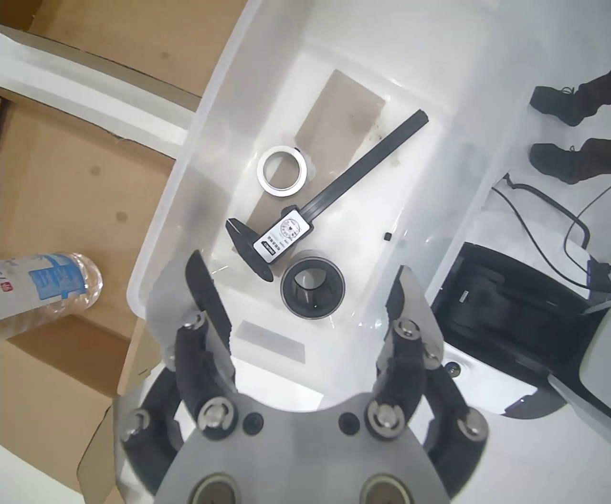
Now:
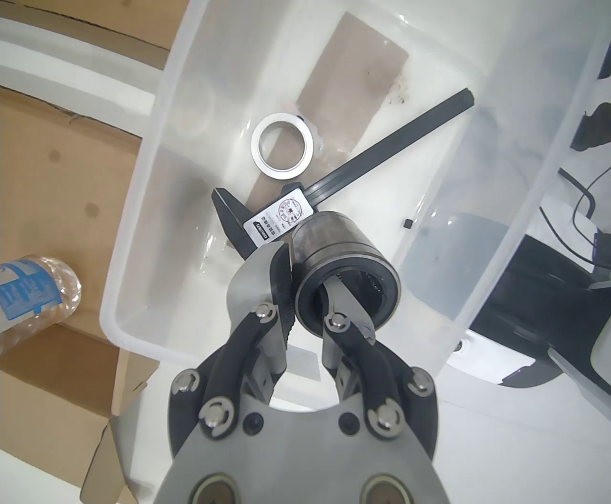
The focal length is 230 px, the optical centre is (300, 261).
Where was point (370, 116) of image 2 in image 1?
[354, 148]
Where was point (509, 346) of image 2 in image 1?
[510, 374]
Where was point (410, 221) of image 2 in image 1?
[389, 234]
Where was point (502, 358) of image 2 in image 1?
[505, 387]
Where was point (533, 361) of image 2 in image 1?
[536, 389]
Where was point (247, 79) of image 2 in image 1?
[257, 119]
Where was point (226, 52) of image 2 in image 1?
[241, 100]
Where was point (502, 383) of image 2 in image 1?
[505, 413]
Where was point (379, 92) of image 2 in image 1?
[361, 130]
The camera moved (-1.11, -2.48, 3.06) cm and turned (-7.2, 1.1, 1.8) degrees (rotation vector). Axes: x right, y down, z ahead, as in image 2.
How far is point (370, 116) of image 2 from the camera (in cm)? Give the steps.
In image 1: (354, 148)
Lens distortion: small
Corrected for the turn = (354, 148) rotated by (7.2, -1.1, -1.8) degrees = (349, 108)
Disparity in x = 349 - 370 = -21 px
Pixels from centre = 349 - 300 = 49 px
Depth = (focal length * move right - pixels from centre * move ahead) / disparity = (230 * (-1.11) - 49 * 3.06) / (-21) = (-255.3 - 149.94) / (-21) = -405.24 / (-21) = 19.3 cm
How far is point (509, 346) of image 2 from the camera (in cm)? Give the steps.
In image 1: (510, 374)
Lens distortion: too large to triangulate
Depth ≈ 65.7 cm
